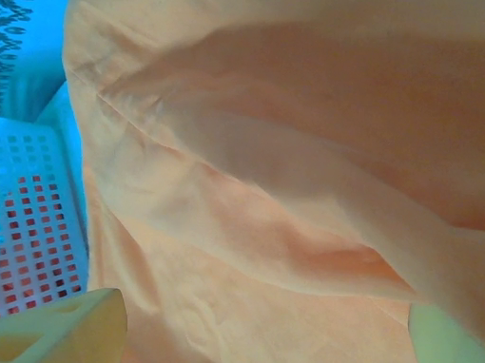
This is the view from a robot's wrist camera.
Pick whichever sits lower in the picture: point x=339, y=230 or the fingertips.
The fingertips.

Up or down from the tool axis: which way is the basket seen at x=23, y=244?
Down.

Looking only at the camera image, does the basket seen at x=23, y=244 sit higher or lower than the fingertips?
Higher.

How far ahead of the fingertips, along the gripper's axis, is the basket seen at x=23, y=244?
About 20.6 cm.

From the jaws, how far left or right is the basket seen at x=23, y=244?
Left by 22.1 cm.

